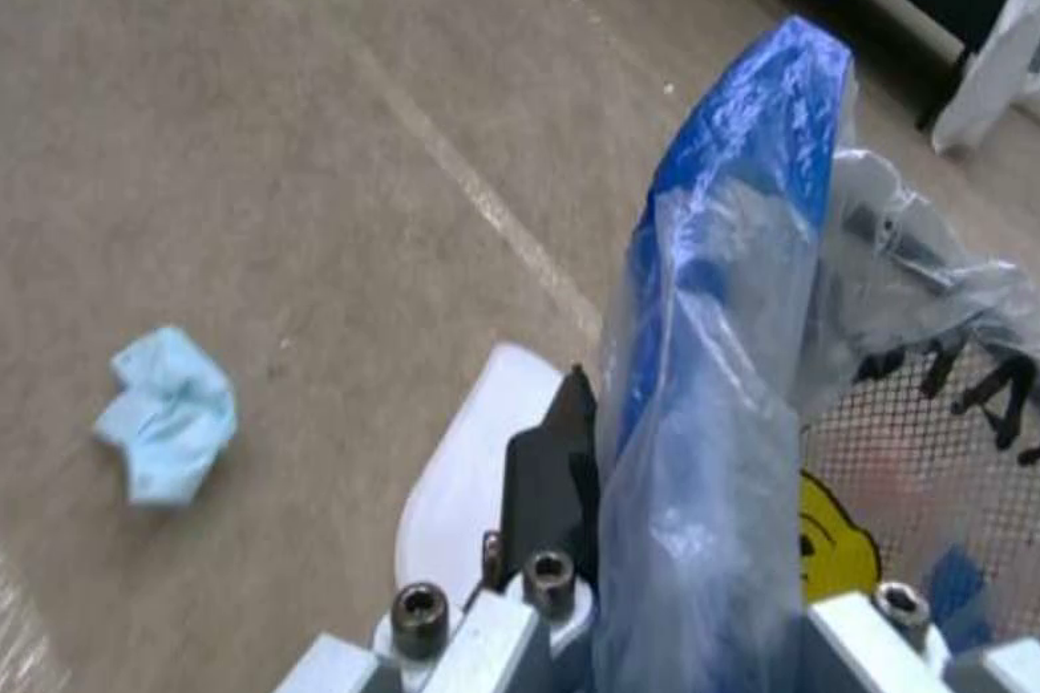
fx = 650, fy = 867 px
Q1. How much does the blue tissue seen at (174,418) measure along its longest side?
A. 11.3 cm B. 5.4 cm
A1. A. 11.3 cm

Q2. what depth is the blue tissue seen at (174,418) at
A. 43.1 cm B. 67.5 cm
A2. A. 43.1 cm

